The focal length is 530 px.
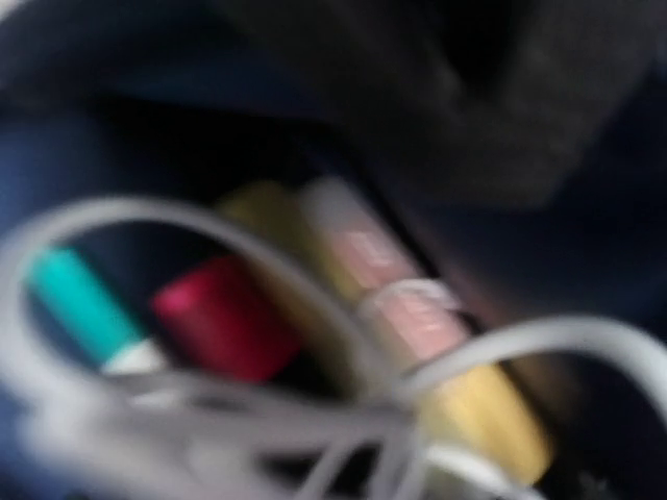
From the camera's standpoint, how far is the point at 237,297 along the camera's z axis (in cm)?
12.5

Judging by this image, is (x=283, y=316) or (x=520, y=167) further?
(x=283, y=316)

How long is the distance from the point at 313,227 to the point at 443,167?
99mm

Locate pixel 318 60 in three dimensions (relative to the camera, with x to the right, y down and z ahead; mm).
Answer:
(-1, -15, 40)

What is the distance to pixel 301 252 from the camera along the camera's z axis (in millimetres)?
142

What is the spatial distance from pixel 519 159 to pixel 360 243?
106mm

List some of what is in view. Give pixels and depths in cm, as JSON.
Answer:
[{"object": "yellow-and-pink pack", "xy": [417, 345], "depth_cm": 15.0}, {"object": "teal-tipped pen", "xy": [78, 302], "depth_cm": 11.4}]

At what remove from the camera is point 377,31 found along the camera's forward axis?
3.8 centimetres

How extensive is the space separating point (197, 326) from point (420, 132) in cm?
9.0

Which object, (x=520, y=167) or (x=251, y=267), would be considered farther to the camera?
(x=251, y=267)

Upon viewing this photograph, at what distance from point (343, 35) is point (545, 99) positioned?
0.051 ft

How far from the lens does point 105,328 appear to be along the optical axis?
0.115 metres

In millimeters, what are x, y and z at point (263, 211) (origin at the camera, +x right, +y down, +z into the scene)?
(-17, -10, 139)

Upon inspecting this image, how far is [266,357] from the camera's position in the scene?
124 mm

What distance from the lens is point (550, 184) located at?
0.047 metres

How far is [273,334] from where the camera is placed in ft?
0.420

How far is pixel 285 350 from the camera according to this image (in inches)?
5.08

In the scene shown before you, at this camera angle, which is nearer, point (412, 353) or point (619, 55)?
point (619, 55)
